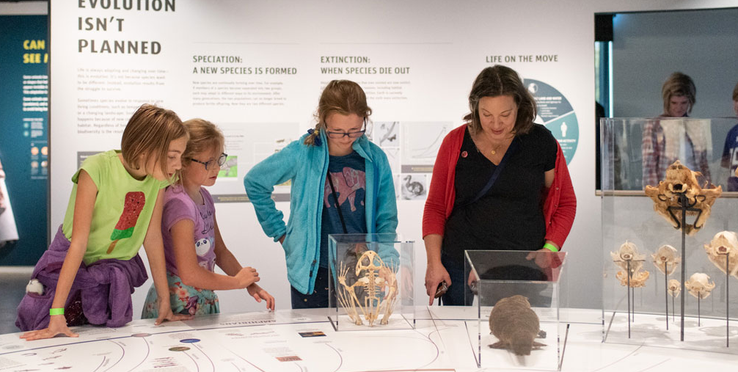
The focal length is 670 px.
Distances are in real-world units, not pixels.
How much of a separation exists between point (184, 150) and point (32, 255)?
314 inches

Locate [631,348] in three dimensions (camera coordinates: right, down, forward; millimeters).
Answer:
(784, 487, 1999)

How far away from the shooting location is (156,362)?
1824 millimetres

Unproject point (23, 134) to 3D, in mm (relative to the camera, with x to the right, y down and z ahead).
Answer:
(-4606, -685, 9026)

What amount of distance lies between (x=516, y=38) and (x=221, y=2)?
87.2 inches

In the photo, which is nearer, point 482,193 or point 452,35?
point 482,193

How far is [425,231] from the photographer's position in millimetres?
2821

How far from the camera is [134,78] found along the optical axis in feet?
16.4

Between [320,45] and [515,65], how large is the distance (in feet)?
4.82

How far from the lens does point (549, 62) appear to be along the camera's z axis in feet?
16.4

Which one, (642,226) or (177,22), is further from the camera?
(177,22)

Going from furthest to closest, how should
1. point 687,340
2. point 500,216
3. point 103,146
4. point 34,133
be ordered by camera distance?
point 34,133
point 103,146
point 500,216
point 687,340

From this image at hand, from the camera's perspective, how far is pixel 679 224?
79.6 inches

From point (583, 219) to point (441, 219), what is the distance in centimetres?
257

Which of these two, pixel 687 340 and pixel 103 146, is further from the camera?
pixel 103 146

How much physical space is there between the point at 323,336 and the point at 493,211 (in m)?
0.94

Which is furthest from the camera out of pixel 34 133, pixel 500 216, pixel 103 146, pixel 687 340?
pixel 34 133

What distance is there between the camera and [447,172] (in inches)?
110

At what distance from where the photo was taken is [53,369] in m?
1.77

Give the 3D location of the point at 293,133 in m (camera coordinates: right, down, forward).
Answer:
(-0.57, -0.39, 5.09)

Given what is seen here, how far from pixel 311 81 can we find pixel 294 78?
13 centimetres

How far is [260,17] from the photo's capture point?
503 centimetres

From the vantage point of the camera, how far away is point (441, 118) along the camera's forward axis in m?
5.07
